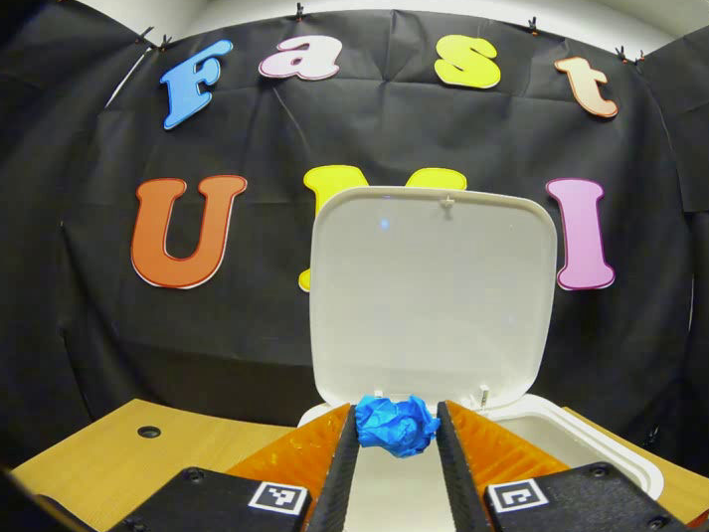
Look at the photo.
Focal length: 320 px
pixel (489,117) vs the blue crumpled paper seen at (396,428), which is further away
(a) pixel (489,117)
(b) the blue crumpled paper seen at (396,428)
(a)
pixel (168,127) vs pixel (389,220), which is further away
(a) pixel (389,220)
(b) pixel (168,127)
(b)
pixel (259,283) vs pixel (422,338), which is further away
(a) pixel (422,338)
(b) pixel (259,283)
(b)
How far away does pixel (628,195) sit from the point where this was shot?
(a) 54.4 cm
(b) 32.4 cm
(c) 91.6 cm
(a)
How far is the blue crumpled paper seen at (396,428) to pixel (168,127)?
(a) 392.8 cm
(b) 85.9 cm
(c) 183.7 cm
(b)
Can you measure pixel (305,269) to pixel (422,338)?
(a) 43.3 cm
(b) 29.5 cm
(a)
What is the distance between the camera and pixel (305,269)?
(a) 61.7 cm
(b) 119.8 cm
(a)
